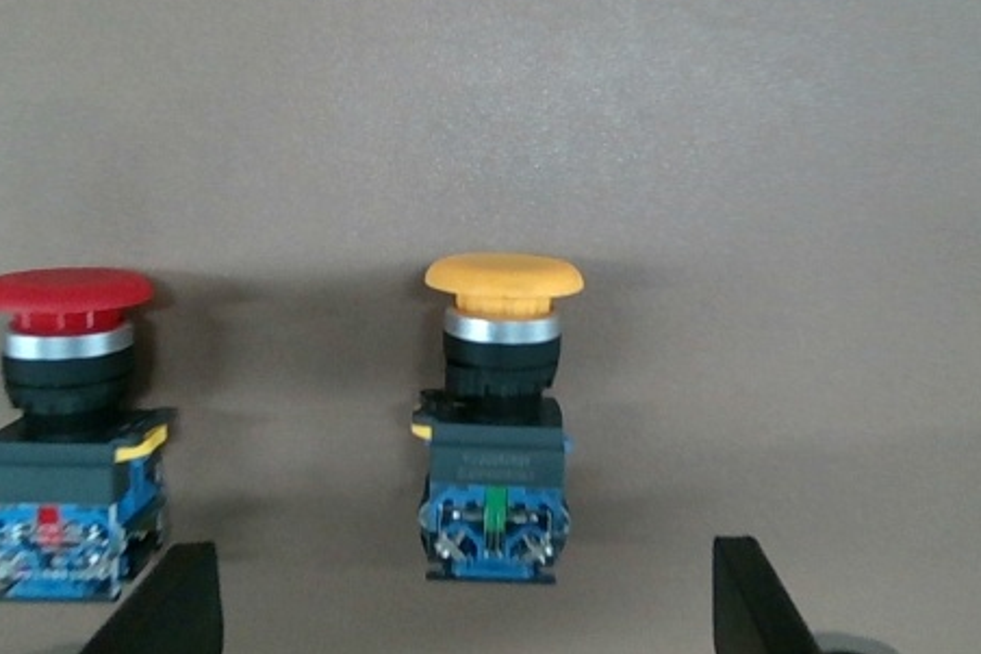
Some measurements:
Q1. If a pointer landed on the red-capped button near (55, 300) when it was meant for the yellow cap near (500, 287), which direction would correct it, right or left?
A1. right

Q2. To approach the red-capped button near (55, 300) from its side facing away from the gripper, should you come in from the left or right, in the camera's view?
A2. left

